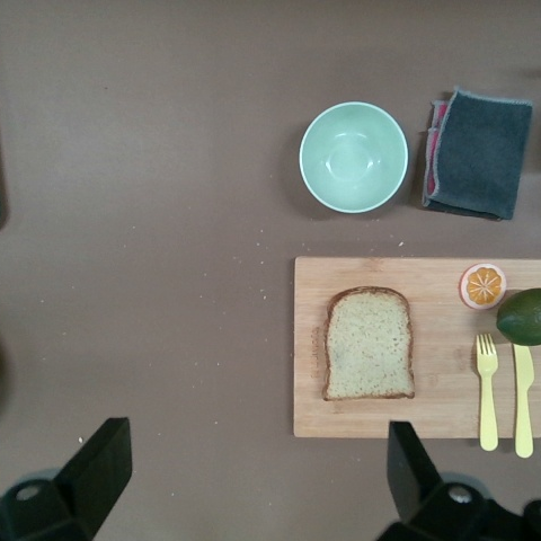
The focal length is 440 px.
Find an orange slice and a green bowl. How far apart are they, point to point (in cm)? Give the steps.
Orange slice: at (484, 282), depth ≈ 53.3 cm
Green bowl: at (353, 149), depth ≈ 51.2 cm
Gap across the image ≈ 22.7 cm
Depth gap = 53.3 - 51.2 = 2.1 cm
Straight-line distance = √(gap across the image² + depth gap²) = √(22.7² + 2.1²) = 22.8 cm
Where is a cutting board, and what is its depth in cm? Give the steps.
Location: (443, 410)
Opposite edges: (425, 438), (427, 259)
Size in the image = √((427 - 425)² + (438 - 259)²) = 179 px
True size ≈ 23.8 cm
Distance from the camera = focal length · true size / size in the image = 440 · 23.8 / 179 = 58.5 cm
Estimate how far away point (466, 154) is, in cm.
50.8
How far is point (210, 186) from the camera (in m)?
0.54
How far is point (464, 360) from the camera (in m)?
0.55
